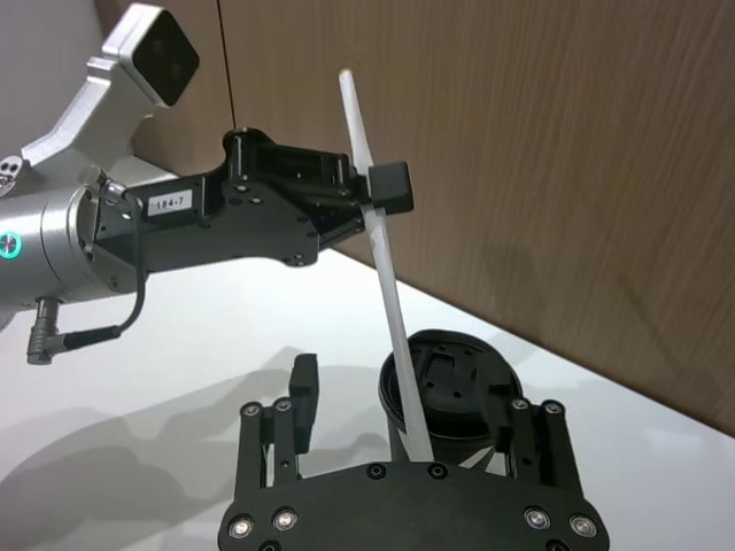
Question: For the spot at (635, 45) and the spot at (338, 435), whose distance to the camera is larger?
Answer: spot at (338, 435)

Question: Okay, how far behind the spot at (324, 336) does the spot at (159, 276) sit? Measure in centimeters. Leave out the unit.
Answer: 7.7

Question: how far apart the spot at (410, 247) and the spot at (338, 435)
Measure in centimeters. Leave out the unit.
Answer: 21.7

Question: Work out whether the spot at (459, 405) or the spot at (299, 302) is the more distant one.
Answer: spot at (299, 302)

